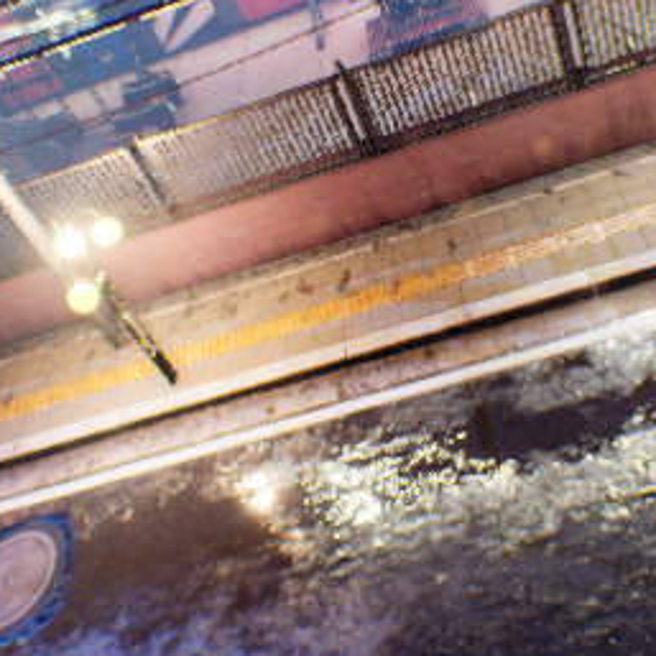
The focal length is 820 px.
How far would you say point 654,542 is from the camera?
6680 millimetres

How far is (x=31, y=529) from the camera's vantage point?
9.44 meters

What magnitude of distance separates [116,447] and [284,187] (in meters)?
3.55

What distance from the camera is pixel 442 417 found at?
829 centimetres

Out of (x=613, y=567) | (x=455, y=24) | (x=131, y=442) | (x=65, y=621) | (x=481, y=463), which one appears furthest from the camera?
(x=455, y=24)

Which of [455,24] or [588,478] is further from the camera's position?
[455,24]

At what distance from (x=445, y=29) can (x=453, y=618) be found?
71.2ft

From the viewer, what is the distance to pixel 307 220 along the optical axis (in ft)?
33.4

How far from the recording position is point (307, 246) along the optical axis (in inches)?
412

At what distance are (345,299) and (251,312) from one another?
126 centimetres

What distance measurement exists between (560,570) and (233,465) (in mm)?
3582

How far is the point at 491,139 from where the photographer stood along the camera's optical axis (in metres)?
9.37

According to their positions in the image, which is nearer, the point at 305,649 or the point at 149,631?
the point at 305,649

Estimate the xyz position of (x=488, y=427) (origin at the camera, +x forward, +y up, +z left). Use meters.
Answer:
(8.00, -0.90, -1.58)

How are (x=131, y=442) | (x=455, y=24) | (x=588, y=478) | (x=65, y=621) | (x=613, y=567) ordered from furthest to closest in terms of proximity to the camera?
1. (x=455, y=24)
2. (x=131, y=442)
3. (x=65, y=621)
4. (x=588, y=478)
5. (x=613, y=567)

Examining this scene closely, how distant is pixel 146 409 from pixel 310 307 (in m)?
2.18

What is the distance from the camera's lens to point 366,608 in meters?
7.31

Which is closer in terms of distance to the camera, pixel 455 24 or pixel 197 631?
pixel 197 631

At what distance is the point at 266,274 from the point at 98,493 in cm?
321

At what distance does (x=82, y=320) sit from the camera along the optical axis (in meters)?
11.3

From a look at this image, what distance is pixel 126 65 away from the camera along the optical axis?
32874 millimetres

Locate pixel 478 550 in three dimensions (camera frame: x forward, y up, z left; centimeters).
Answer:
(724, -184, -132)

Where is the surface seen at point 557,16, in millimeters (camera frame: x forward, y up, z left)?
(8213, 3351, -2470)
